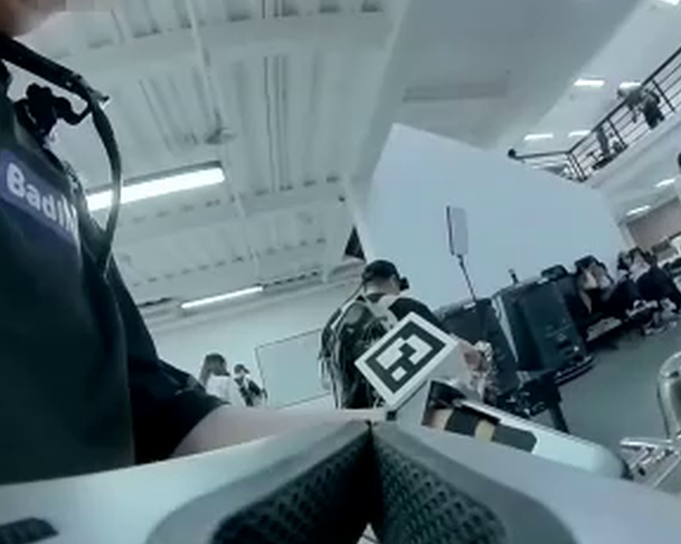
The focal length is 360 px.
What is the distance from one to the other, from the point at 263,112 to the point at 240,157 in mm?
543

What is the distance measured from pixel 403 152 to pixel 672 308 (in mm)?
3594

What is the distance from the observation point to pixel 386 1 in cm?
163.1

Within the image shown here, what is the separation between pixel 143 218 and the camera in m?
3.219

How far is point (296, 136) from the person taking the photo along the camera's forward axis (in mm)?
2690

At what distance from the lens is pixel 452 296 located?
10.675ft

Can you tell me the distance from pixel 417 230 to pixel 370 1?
2.093 m

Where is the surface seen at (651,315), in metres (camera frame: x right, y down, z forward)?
(3.609, 0.550, 3.268)

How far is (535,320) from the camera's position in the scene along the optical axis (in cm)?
310.4

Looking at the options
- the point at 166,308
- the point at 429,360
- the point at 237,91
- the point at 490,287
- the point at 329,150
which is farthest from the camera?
the point at 166,308

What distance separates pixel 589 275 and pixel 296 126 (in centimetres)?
372.1

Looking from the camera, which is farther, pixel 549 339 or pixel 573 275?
pixel 573 275

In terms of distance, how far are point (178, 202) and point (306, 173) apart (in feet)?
3.962

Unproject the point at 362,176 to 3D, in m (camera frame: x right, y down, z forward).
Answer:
(0.195, -0.869, 3.163)

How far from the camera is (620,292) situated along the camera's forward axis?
3.426 metres

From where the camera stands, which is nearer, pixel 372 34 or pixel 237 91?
pixel 372 34

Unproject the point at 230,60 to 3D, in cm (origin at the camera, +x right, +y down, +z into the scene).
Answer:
(-59.3, -109.2, 167.8)

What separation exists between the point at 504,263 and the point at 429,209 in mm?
1022

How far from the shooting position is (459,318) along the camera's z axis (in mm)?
2972

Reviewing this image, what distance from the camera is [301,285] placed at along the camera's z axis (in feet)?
15.796

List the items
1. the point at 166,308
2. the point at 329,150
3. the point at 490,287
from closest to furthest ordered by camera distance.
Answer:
the point at 329,150 → the point at 490,287 → the point at 166,308

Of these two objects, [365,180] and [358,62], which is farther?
[365,180]

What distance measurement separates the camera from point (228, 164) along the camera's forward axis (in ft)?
9.223
